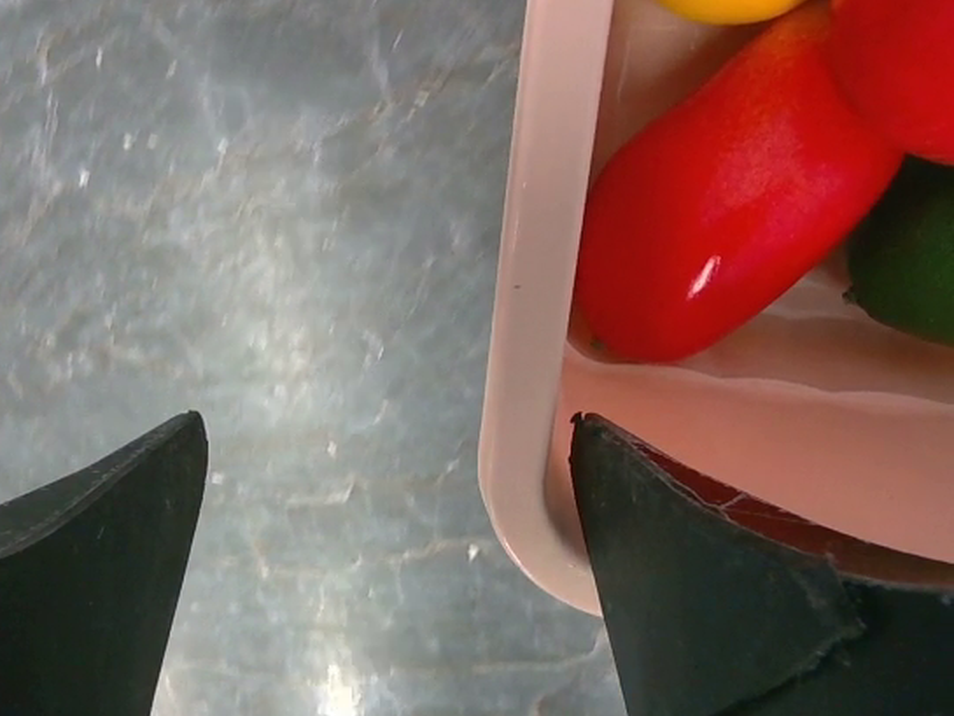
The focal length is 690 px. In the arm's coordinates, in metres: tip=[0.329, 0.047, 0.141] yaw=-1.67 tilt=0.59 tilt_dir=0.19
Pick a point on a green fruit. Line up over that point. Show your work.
Green fruit: at (921, 193)
Spot straight below the gripper: (448, 284)
Offset right in the image ≈ 0.125 m
Offset up in the image ≈ 0.047 m
Image right, in the arm's axes = (cos(yaw), sin(yaw)) = (cos(-1.67), sin(-1.67)) = (-0.099, -0.995)
Image up, in the arm's axes = (-sin(yaw), cos(yaw)) = (0.995, -0.099)
Move = offset right * image right + offset up * image up = 0.125 * (-0.099, -0.995) + 0.047 * (0.995, -0.099) = (0.034, -0.129) m
Goal = tip + move = (0.329, 0.047) + (0.034, -0.129) = (0.363, -0.082) m
Distance to move = sqrt(0.034^2 + (-0.129)^2) = 0.133 m
Lined up before the move (within 0.02 m)? 0.133 >= 0.02, so no
